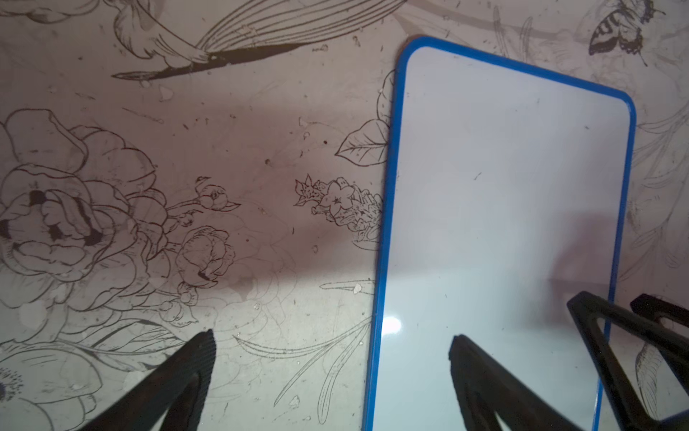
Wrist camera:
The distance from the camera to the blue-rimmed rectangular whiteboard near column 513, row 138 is 175mm.
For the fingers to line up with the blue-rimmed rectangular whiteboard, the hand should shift 131mm to the right.
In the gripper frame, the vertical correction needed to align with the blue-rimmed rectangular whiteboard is 53mm up.
